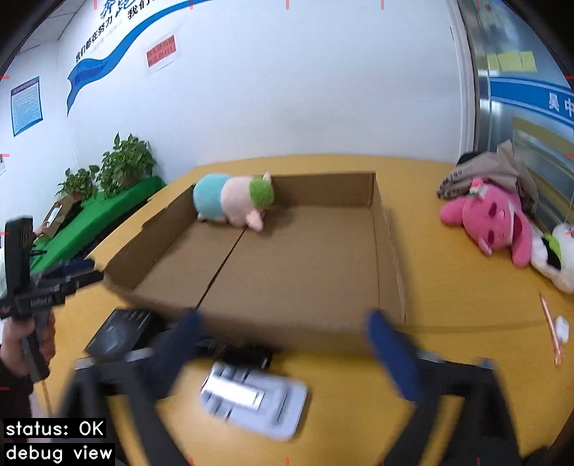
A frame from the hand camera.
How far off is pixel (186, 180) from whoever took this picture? Around 87.8 centimetres
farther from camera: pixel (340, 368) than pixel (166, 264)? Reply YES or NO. NO
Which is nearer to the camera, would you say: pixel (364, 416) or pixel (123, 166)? Pixel (364, 416)
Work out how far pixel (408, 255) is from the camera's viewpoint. Around 32.9 centimetres
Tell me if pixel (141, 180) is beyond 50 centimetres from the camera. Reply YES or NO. YES
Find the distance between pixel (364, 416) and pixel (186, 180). Around 99.8 centimetres
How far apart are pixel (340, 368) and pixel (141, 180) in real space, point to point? Around 141.1 centimetres
